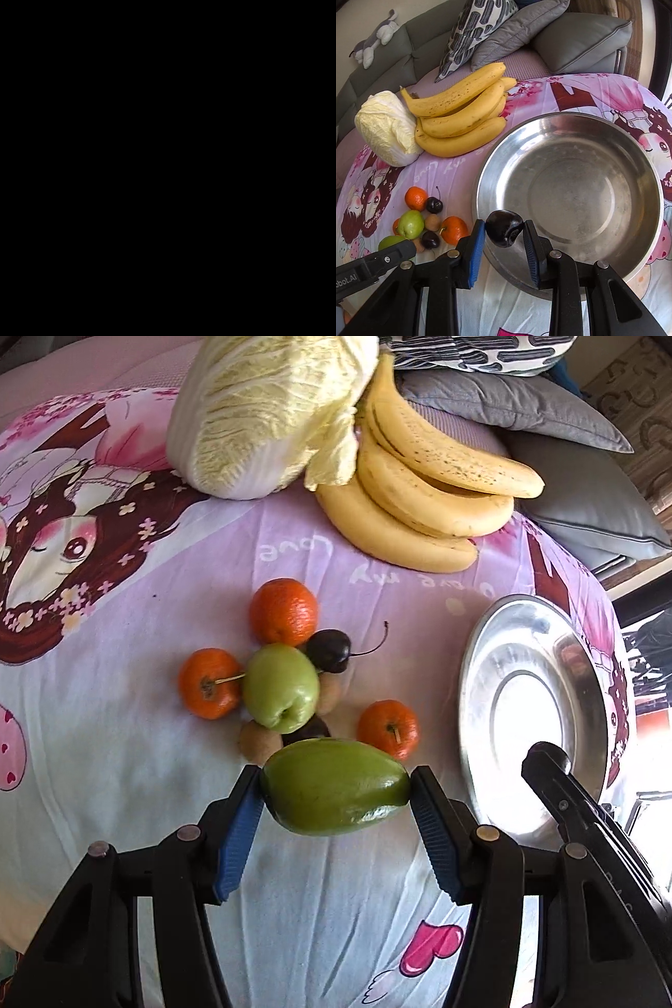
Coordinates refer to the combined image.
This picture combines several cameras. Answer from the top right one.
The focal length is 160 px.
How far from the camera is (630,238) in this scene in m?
0.12

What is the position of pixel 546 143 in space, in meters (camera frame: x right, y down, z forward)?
(0.061, -0.036, 0.221)

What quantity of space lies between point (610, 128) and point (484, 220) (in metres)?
0.20

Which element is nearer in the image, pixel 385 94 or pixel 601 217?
pixel 601 217

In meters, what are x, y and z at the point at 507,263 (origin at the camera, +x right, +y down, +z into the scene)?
(0.004, 0.094, 0.137)

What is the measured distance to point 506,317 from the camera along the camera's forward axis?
0.12 metres

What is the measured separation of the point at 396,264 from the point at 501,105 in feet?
0.94

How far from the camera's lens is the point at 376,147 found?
211mm

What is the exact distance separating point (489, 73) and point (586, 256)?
0.914ft

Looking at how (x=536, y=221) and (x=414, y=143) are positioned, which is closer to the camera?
(x=536, y=221)

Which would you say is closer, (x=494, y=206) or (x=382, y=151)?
(x=494, y=206)

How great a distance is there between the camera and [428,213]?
217mm

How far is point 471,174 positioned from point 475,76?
154 mm

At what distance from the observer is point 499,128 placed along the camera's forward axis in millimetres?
262

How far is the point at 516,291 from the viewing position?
0.13 m

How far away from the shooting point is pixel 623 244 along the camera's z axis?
12.6 centimetres

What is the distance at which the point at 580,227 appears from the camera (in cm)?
15.5
